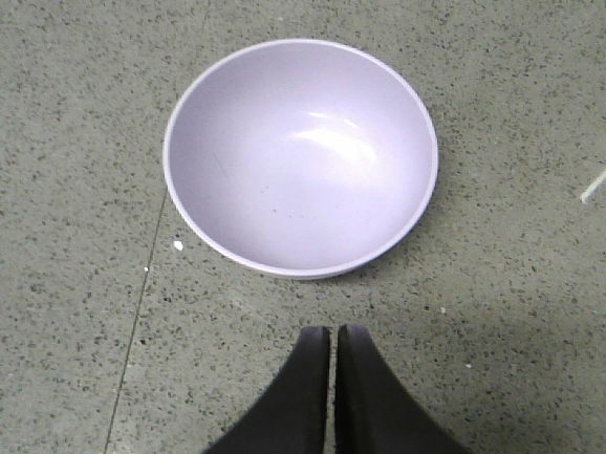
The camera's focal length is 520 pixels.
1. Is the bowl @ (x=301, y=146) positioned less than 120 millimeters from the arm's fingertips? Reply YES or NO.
NO
